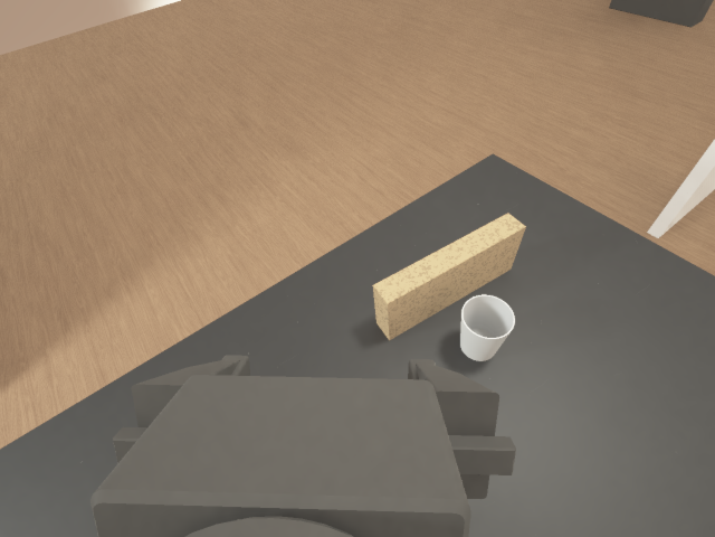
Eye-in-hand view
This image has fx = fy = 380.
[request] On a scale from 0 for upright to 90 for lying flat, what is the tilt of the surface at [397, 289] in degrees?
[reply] Approx. 89°
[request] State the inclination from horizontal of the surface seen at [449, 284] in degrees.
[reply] Approx. 90°
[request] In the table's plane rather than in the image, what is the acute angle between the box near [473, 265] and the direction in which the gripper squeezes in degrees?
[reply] Approx. 32°
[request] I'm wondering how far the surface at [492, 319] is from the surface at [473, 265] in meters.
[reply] Approx. 0.062m
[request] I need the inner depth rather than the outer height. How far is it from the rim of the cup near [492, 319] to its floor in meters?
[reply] Approx. 0.058m
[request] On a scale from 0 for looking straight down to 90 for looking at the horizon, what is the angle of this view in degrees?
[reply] Approx. 39°
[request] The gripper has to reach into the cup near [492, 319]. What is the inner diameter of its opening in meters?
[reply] Approx. 0.049m
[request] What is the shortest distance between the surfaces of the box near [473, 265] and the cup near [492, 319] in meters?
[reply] Approx. 0.033m
